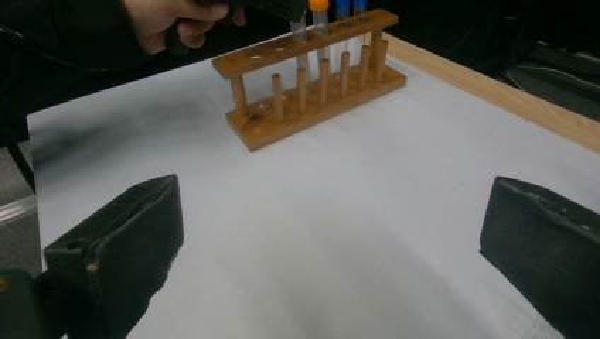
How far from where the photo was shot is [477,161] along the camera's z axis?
1.050ft

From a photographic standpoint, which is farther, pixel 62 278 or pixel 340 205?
pixel 340 205

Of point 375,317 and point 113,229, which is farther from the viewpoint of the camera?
point 375,317

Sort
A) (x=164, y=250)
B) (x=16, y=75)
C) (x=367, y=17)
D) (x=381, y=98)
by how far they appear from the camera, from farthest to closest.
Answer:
(x=381, y=98) > (x=367, y=17) > (x=16, y=75) > (x=164, y=250)

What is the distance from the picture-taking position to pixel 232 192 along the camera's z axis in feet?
1.00

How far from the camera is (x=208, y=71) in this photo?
1.566 ft

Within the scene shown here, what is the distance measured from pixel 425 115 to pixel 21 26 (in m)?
0.41

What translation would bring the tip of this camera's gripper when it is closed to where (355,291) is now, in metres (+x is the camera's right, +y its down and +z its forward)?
(0.034, 0.086, 0.118)

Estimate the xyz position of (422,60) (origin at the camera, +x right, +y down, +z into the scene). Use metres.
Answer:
(0.209, -0.186, 0.520)

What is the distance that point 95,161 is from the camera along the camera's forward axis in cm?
34.1

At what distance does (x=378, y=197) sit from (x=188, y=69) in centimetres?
36.2

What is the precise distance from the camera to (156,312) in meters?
0.22

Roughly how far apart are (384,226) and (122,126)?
336mm

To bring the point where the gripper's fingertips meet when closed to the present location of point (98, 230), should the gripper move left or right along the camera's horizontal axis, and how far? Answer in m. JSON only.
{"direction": "left", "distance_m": 0.048}

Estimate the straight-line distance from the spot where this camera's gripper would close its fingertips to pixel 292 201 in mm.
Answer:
184

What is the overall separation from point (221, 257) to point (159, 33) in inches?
8.90

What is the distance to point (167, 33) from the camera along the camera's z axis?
0.31 m

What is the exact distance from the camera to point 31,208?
3.467ft

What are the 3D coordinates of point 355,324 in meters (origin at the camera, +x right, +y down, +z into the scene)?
(0.040, 0.109, 0.215)

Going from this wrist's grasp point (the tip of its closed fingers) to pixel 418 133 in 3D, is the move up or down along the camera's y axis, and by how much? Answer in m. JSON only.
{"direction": "up", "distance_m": 0.048}

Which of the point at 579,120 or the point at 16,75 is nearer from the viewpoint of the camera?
the point at 16,75

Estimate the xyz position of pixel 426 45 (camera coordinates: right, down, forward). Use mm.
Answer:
(611, -593, 1470)

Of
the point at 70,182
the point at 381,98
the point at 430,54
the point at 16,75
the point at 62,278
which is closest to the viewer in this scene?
the point at 62,278

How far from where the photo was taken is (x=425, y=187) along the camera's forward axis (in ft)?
0.98

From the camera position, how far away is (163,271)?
7.6cm

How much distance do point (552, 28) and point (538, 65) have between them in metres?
0.26

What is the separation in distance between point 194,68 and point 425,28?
1.31 meters
